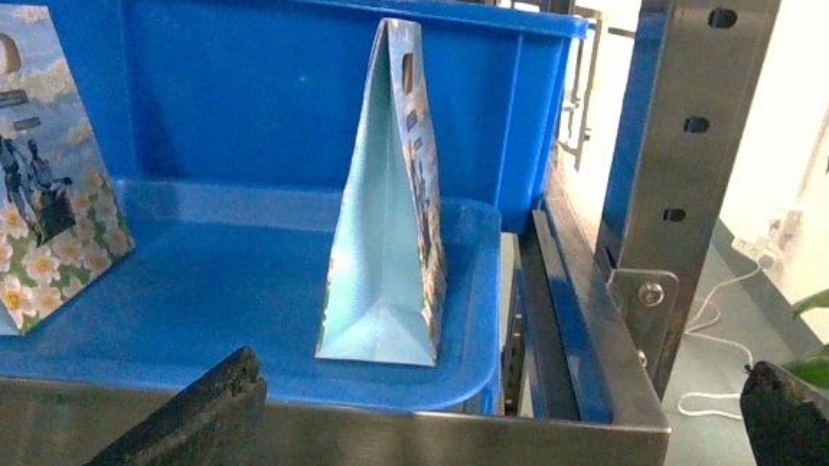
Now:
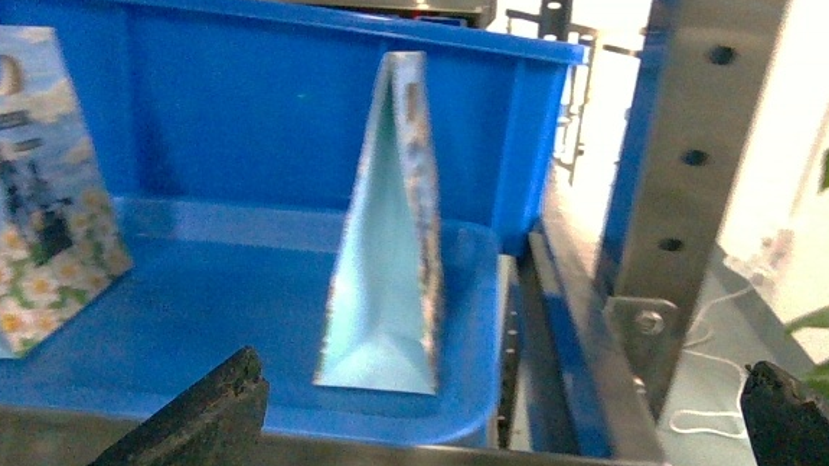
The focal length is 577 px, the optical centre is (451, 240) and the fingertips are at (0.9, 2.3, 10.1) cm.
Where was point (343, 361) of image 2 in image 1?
[343, 333]
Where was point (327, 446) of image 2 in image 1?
[329, 413]
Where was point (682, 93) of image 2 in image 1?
[682, 57]
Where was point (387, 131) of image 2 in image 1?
[384, 102]
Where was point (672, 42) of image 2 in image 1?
[671, 5]
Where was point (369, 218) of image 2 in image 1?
[367, 191]
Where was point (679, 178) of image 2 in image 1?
[680, 145]
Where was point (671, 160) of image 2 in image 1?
[671, 128]
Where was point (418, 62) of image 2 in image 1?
[413, 32]
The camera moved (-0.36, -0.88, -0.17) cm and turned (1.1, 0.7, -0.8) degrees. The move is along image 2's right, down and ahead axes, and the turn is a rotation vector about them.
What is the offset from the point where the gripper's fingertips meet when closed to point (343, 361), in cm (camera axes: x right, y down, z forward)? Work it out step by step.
Match in image 1: (343, 333)
Lens distortion: small
With the camera's turn undone = (343, 333) rotated by (-1.1, -0.7, 0.8) degrees = (334, 343)
Disparity in y = 343 - 361 = -18 px
Pixels from centre = 343 - 240 = 103 px
Depth = (focal length * move down - pixels from centre * move ahead) / disparity = (577 * (-0.88) - 103 * (-0.17)) / (-18) = (-507.76 - (-17.51)) / (-18) = -490.25 / (-18) = 27.2 cm
Right of the camera = (x - centre x) * depth / focal length = (343 - 451) * 27.2 / 577 = -5.1 cm
Down from the camera = (y - centre y) * depth / focal length = (361 - 240) * 27.2 / 577 = 5.7 cm
Offset = (right, down, depth) - fingertips = (-5.1, 5.7, 27.2) - (0.9, 2.3, 10.1) = (-6.0, 3.4, 17.1) cm
Between the fingers? no
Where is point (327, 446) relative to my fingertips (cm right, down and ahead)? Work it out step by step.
Match in image 1: (329, 413)
Lens distortion: small
With the camera's turn undone = (329, 413) rotated by (-1.1, -0.7, 0.8) degrees = (318, 424)
Disparity in y = 424 - 446 = -22 px
Pixels from centre = 424 - 240 = 184 px
Depth = (focal length * move down - pixels from centre * move ahead) / disparity = (577 * (-0.88) - 184 * (-0.17)) / (-22) = (-507.76 - (-31.28)) / (-22) = -476.48 / (-22) = 21.7 cm
Right of the camera = (x - centre x) * depth / focal length = (327 - 451) * 21.7 / 577 = -4.7 cm
Down from the camera = (y - centre y) * depth / focal length = (446 - 240) * 21.7 / 577 = 7.7 cm
Offset = (right, down, depth) - fingertips = (-4.7, 7.7, 21.7) - (0.9, 2.3, 10.1) = (-5.6, 5.4, 11.6) cm
Between the fingers? no
